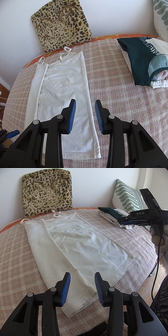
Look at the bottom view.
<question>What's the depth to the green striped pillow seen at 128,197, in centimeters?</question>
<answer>58.7cm, roughly.</answer>
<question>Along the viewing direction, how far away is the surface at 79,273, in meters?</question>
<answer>It's about 0.192m away.</answer>
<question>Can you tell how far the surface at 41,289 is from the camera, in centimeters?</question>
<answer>It's 15.0cm away.</answer>
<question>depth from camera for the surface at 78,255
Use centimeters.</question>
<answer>The depth is 22.9cm.</answer>
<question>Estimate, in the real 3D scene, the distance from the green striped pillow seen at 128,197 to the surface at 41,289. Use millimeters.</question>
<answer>That's roughly 960mm.</answer>
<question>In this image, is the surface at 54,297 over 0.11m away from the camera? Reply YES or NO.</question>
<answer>NO</answer>
